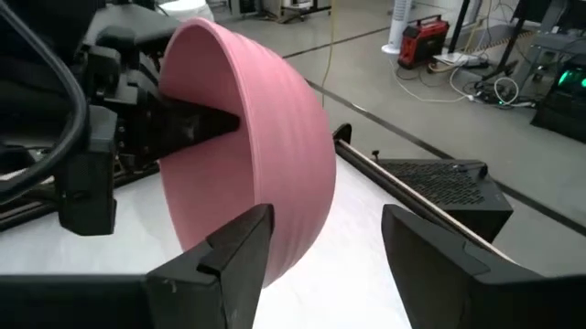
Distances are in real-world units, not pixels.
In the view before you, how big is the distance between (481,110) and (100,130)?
8.167 ft

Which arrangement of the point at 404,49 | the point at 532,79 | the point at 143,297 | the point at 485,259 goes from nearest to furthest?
1. the point at 143,297
2. the point at 485,259
3. the point at 532,79
4. the point at 404,49

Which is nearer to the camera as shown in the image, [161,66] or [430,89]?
[161,66]

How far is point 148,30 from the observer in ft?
0.728

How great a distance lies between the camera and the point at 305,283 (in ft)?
1.387

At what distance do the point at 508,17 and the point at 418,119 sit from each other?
1468 mm

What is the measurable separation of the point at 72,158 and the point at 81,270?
0.422 meters

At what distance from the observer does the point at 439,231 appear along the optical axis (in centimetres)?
7.9

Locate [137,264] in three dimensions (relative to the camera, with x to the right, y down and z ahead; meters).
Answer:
(-0.241, 0.151, 0.443)

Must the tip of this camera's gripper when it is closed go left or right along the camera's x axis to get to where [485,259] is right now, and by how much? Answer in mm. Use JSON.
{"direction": "right", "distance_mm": 31}

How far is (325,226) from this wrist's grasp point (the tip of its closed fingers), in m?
0.400

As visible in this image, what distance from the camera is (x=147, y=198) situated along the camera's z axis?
1.778 ft

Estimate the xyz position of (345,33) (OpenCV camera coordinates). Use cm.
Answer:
(56.2, -152.5, 339.1)

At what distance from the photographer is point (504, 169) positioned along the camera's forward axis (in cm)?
167.8

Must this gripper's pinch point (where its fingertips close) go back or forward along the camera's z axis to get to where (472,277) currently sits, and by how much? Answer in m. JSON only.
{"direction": "back", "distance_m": 0.051}

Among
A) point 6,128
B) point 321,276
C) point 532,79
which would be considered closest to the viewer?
point 6,128

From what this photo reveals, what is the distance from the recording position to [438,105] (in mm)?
2194

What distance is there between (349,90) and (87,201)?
2387 millimetres

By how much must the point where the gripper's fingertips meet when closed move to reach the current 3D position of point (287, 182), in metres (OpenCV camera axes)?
(-0.015, -0.011, 0.015)

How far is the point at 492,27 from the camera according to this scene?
2.515 meters

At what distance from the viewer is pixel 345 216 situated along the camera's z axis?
51.5 centimetres

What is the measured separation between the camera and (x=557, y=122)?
184.3 cm

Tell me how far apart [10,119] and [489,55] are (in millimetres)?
2938

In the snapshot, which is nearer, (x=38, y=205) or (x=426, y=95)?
(x=38, y=205)

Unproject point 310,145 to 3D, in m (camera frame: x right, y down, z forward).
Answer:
(0.007, -0.009, 0.139)

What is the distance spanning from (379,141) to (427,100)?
2.229 ft

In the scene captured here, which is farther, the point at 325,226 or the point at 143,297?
the point at 325,226
